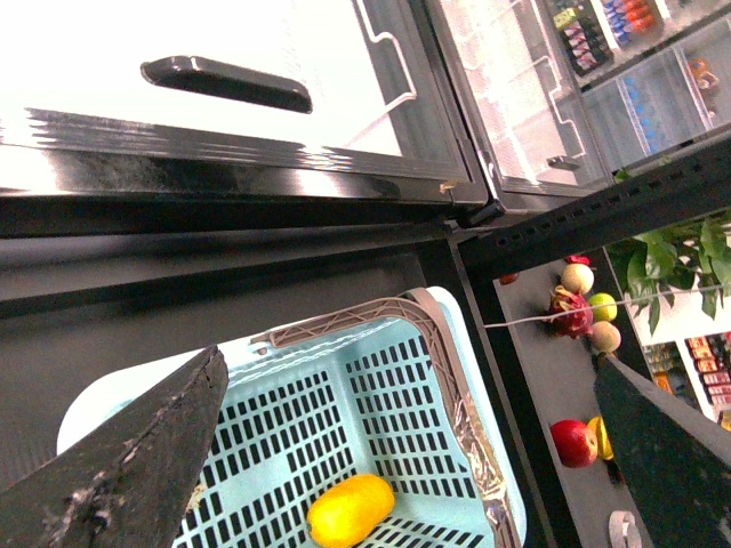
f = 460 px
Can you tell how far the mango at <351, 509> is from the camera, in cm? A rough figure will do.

That's 52 cm.

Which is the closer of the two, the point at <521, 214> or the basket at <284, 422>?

The basket at <284, 422> is nearer.

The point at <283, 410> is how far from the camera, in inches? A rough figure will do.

The depth is 22 in.

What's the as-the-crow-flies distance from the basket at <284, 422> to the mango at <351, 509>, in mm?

Best guess: 124 mm.

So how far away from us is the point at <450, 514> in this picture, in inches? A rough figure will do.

Close to 21 in.

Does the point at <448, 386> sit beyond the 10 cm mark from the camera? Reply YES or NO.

YES

